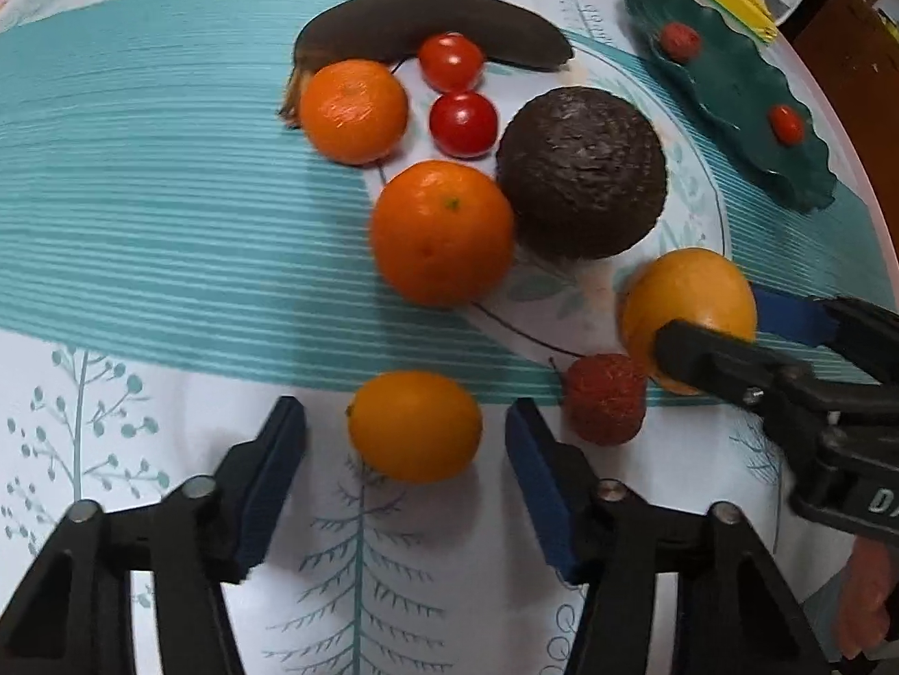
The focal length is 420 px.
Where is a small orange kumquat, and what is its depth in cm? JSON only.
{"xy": [414, 427], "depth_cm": 10.1}
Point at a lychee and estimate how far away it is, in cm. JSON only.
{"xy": [604, 397], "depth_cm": 11.3}
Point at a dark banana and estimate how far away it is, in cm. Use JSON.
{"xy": [437, 20], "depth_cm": 16.0}
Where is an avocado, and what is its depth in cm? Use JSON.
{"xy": [584, 172], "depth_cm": 10.8}
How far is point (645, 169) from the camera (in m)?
0.11
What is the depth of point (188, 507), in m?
0.07
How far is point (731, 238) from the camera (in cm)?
17.8
